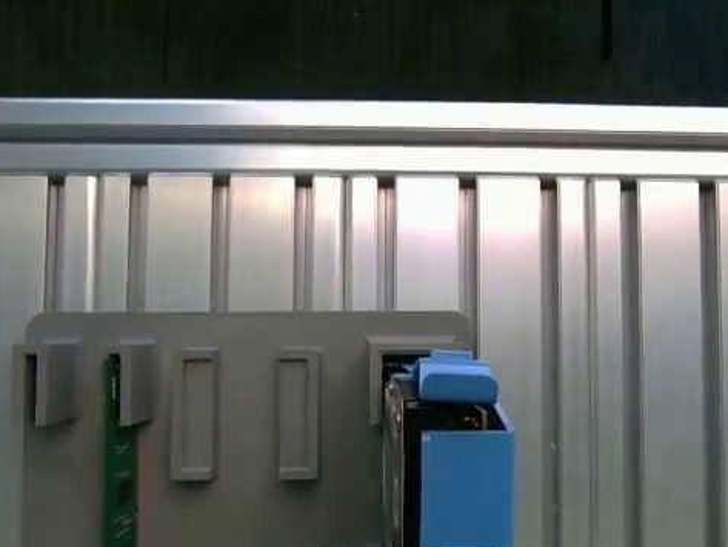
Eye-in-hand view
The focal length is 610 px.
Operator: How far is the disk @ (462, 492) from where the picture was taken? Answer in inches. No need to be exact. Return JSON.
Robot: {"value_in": 5}
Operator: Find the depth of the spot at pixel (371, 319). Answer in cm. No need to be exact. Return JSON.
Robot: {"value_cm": 28}
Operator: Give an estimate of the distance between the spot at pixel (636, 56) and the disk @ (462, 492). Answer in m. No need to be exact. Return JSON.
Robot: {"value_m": 1.24}
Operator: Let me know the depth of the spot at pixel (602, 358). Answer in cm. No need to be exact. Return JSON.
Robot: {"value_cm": 29}
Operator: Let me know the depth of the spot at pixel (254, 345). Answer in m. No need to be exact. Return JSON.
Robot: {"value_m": 0.28}
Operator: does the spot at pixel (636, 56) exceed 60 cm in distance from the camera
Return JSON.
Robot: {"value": true}
